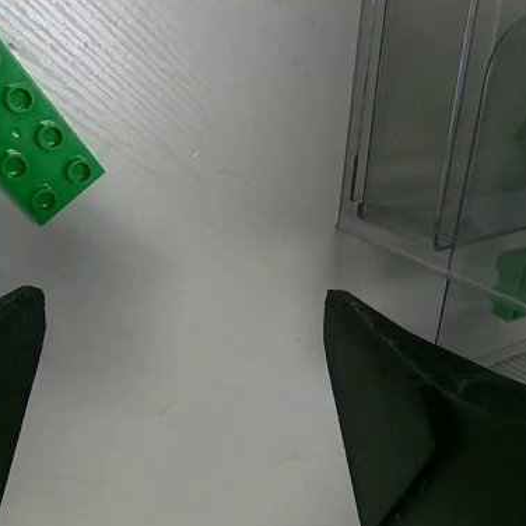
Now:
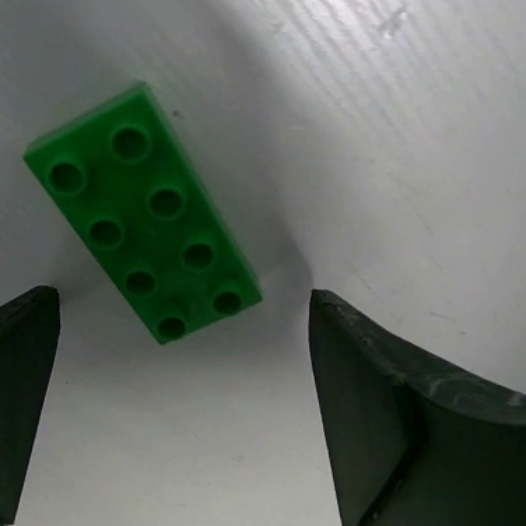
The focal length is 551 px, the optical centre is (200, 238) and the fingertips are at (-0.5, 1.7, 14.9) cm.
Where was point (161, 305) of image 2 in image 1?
[33, 186]
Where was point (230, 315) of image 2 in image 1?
[85, 182]
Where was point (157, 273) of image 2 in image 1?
[24, 157]
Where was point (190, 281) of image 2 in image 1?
[50, 162]
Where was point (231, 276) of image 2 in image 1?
[78, 152]
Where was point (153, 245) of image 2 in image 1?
[16, 136]
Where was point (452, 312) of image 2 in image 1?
[236, 167]
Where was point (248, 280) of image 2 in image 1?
[91, 154]
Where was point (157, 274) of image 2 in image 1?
[24, 157]
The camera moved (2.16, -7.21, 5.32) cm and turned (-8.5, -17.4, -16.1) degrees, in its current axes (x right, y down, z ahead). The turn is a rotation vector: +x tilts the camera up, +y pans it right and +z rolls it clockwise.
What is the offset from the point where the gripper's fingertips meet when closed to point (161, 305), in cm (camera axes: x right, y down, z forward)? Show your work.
Match in image 1: (33, 186)
Lens distortion: small
With the camera's turn undone = (33, 186) rotated by (8.5, 17.4, 16.1) degrees = (233, 85)
Shift in y = 85 - 305 = -220 px
Pixels from centre = 85 - 238 = -153 px
Depth = (focal length · move down - pixels from centre · move ahead) / shift = (551 · (-7.21) - (-153) · 5.32) / (-220) = (-3972.71 - (-813.96)) / (-220) = -3158.75 / (-220) = 14.4 cm
Right of the camera = (x - centre x) · depth / focal length = (161 - 200) · 14.4 / 551 = -1.0 cm
Down from the camera = (y - centre y) · depth / focal length = (305 - 238) · 14.4 / 551 = 1.8 cm
Offset = (right, down, depth) - fingertips = (-1.0, 1.8, 14.4) - (-0.5, 1.7, 14.9) = (-0.5, 0.1, -0.5) cm
Would closing now pinch that exact spot? yes
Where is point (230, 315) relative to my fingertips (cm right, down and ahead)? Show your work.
Match in image 1: (85, 182)
Lens distortion: small
With the camera's turn undone = (85, 182) rotated by (8.5, 17.4, 16.1) degrees = (283, 92)
Shift in y = 92 - 315 = -223 px
Pixels from centre = 92 - 238 = -146 px
Depth = (focal length · move down - pixels from centre · move ahead) / shift = (551 · (-7.21) - (-146) · 5.32) / (-223) = (-3972.71 - (-776.72)) / (-223) = -3195.99 / (-223) = 14.3 cm
Right of the camera = (x - centre x) · depth / focal length = (230 - 200) · 14.3 / 551 = 0.8 cm
Down from the camera = (y - centre y) · depth / focal length = (315 - 238) · 14.3 / 551 = 2.0 cm
Offset = (right, down, depth) - fingertips = (0.8, 2.0, 14.3) - (-0.5, 1.7, 14.9) = (1.3, 0.3, -0.6) cm
Would closing now pinch that exact spot? yes
